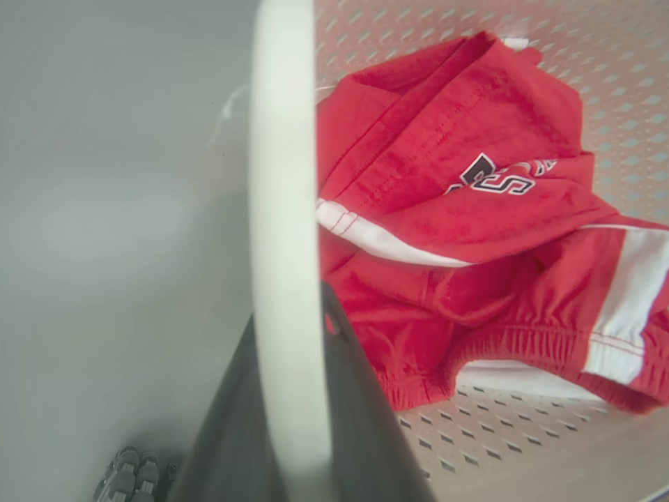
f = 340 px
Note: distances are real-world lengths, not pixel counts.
The vector from the spot at pixel (387, 203) to the spot at pixel (497, 196) has a length of 51 mm.
The z-distance from the camera to the spot at pixel (199, 29) is 206 mm.
The vector from the spot at pixel (199, 29) to the spot at pixel (92, 100) has a length of 78 mm.
